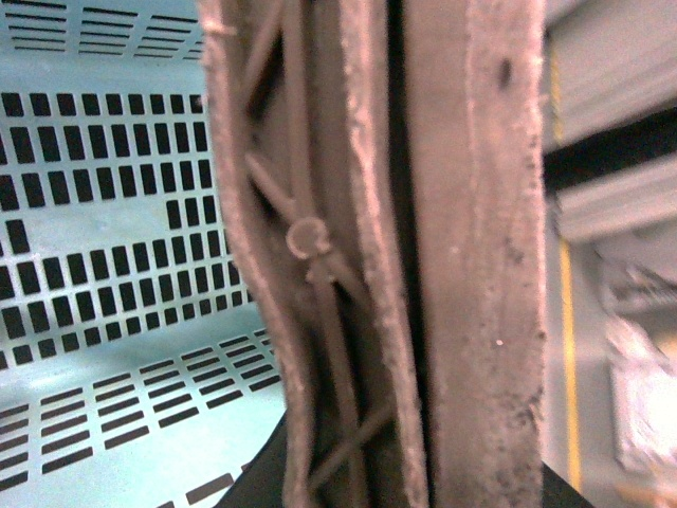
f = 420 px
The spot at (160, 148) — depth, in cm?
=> about 28.5 cm
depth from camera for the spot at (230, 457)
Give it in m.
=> about 0.229 m
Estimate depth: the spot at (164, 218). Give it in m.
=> about 0.295 m
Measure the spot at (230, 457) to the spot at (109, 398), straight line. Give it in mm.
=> about 95 mm
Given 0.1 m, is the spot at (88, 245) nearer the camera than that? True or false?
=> false
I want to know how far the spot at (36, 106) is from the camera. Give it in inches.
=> about 9.4 in
